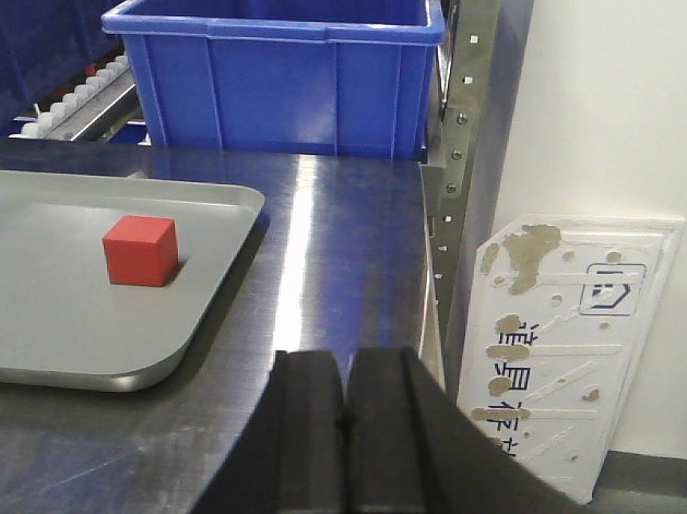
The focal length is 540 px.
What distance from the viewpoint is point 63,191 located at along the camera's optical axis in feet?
1.612

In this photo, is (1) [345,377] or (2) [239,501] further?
(1) [345,377]

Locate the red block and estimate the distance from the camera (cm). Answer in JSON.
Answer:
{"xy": [140, 250], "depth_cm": 35.4}

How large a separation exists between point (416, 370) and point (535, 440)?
1096mm

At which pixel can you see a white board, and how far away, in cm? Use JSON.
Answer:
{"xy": [563, 345], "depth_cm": 97.6}

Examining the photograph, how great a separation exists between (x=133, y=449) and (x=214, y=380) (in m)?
0.054

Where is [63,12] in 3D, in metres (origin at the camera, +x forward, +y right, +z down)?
(0.817, -0.425, -0.373)

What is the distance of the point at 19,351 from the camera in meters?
0.314

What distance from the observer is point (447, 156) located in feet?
2.362

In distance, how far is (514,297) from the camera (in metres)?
0.932

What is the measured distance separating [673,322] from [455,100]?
60.3 cm

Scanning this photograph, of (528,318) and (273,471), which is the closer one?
(273,471)

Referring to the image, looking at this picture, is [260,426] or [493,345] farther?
[493,345]

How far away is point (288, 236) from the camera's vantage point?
448 mm

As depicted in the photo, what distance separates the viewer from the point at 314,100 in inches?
23.41

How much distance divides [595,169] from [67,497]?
32.10 inches

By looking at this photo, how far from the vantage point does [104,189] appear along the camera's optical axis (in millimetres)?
490

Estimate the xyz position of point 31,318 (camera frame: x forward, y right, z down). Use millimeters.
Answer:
(339, -193, 38)

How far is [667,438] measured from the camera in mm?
1118
